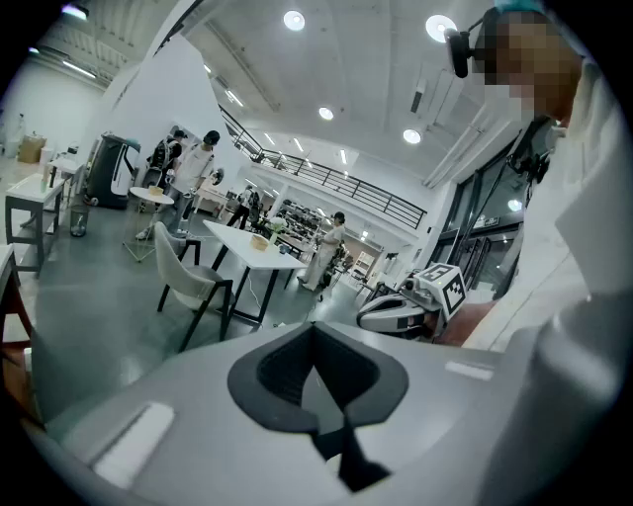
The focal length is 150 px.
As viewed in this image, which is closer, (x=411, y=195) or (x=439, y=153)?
(x=439, y=153)

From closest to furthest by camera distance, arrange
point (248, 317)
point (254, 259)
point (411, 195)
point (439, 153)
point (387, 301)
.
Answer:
point (387, 301)
point (254, 259)
point (248, 317)
point (439, 153)
point (411, 195)

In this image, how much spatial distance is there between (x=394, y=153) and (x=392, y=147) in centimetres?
23.7

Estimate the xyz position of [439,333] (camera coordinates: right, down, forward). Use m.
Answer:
(0.212, 0.140, 0.189)

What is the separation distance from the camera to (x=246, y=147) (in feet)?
19.151

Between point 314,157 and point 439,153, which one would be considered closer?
point 439,153

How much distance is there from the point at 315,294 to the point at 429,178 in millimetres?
5372

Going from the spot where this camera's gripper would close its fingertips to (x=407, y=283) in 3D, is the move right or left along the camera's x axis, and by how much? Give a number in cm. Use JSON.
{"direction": "right", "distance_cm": 18.4}

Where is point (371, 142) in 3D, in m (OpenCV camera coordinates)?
(2.108, -3.961, 4.569)

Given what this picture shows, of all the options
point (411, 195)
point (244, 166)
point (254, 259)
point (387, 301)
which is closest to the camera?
point (387, 301)

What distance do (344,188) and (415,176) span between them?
9.028ft

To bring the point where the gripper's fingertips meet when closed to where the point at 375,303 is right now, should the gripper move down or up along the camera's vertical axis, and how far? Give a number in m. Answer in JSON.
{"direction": "down", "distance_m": 0.045}

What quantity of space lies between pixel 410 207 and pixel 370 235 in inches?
75.63

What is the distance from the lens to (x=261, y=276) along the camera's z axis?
238.7 centimetres

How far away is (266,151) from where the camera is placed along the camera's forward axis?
6297 millimetres

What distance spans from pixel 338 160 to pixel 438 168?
152.79 inches

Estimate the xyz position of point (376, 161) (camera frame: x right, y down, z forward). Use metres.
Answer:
(2.426, -3.469, 5.045)

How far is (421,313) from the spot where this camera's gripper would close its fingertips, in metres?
0.196

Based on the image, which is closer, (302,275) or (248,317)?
(248,317)

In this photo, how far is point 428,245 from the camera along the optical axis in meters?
3.527

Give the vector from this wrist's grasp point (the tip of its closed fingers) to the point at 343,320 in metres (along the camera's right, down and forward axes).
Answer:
(0.506, 1.151, 2.290)

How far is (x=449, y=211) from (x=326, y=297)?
4306 millimetres

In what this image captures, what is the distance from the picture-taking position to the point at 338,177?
536.5 cm

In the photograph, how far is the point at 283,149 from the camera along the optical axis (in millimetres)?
6374

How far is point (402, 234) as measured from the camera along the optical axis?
4649mm

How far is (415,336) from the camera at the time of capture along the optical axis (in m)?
0.211

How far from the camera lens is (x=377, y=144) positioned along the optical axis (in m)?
4.516
